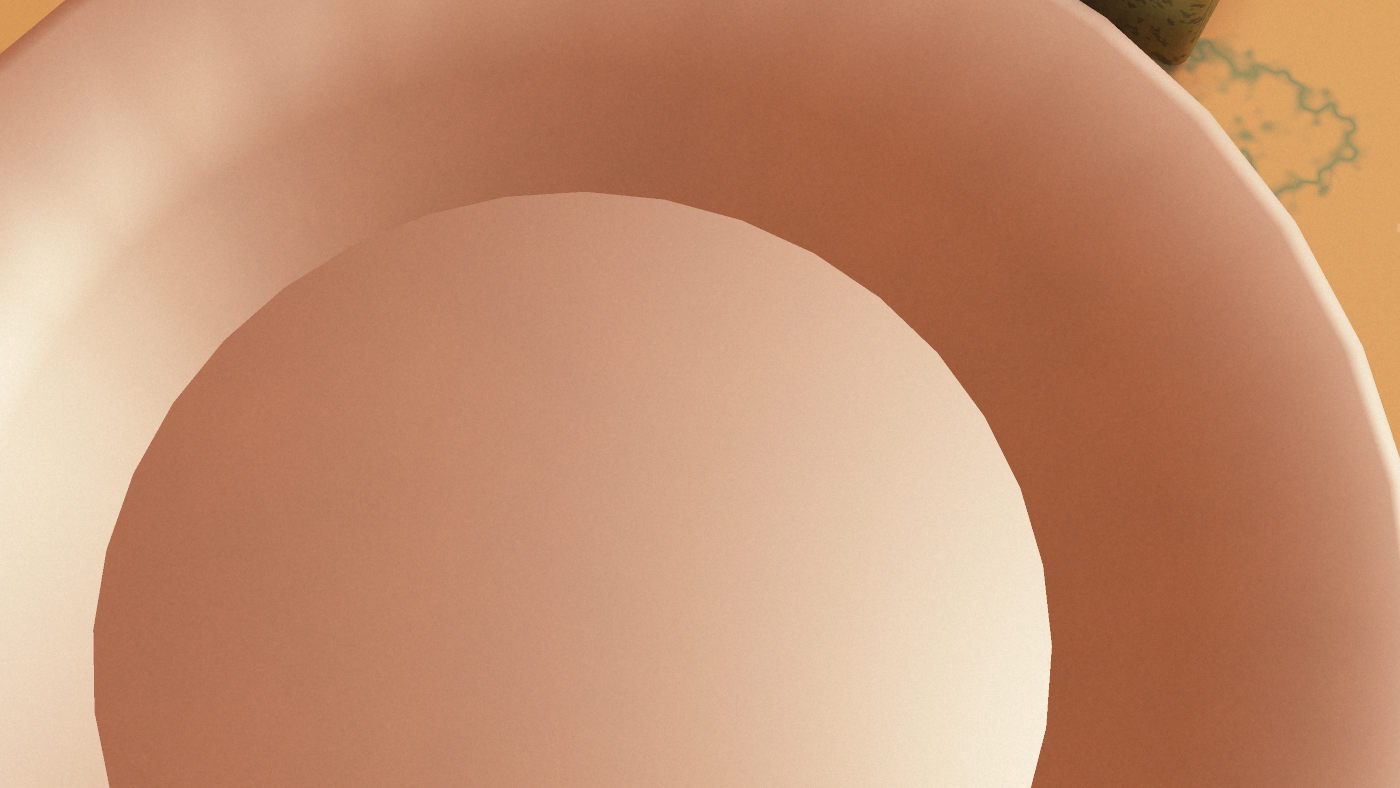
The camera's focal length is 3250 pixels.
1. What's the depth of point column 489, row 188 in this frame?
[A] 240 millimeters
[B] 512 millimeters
B
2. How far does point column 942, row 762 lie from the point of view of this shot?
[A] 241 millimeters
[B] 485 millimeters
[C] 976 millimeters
B
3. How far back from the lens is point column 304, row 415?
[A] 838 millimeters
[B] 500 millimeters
B
